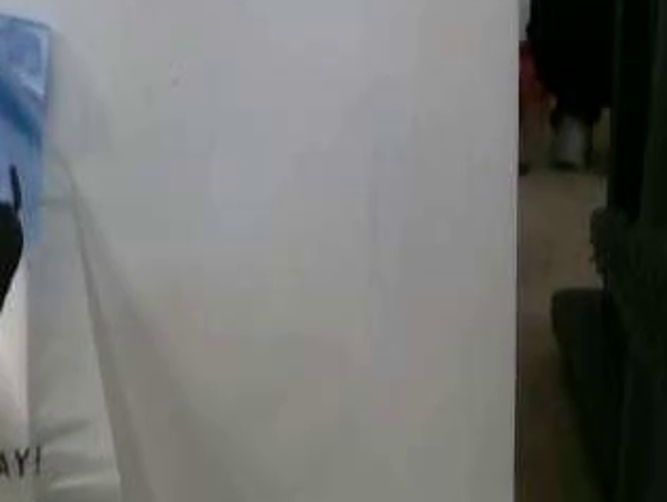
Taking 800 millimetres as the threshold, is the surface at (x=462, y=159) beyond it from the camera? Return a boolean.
False

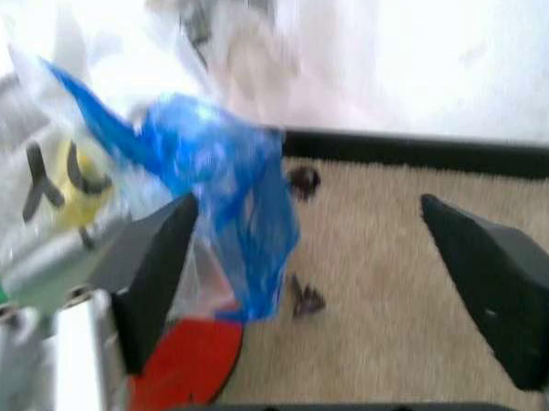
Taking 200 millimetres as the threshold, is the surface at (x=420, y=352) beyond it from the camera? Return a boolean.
True

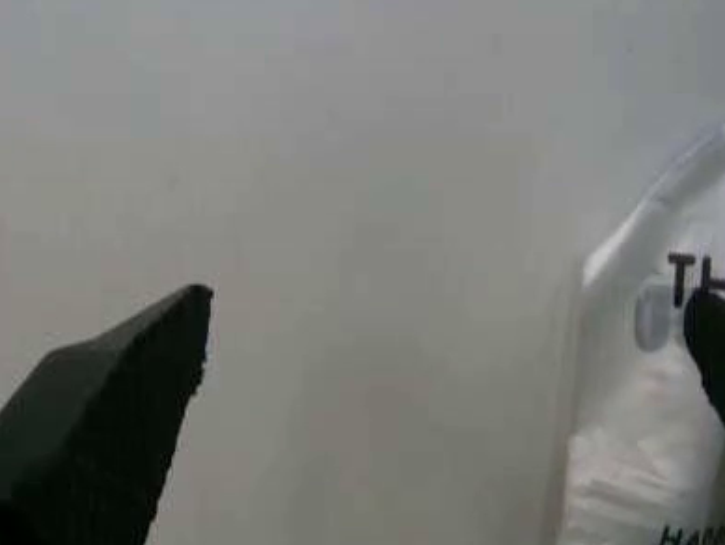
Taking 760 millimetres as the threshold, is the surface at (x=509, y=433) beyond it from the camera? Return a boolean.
False

